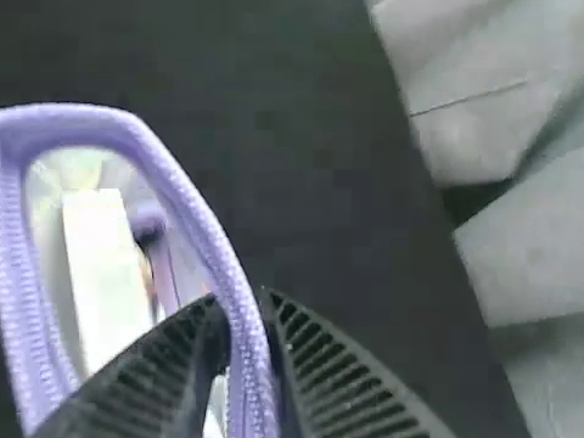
> Which is more close to camera, the surface at (331, 417) or the surface at (13, 79)?
surface at (331, 417)
> Tell me the distance from the camera to the surface at (281, 127). [metres] Roughly is fine. Digits only.
0.46
> In terms of depth, which comes first from the camera: the surface at (61, 426) or the surface at (434, 79)?
surface at (61, 426)
